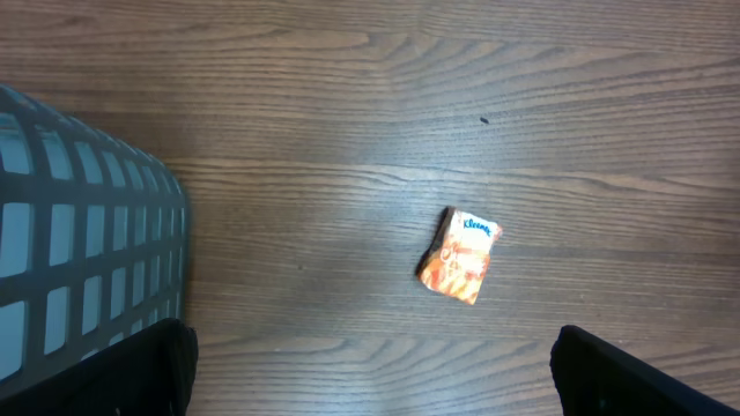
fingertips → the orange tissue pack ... 24.1 centimeters
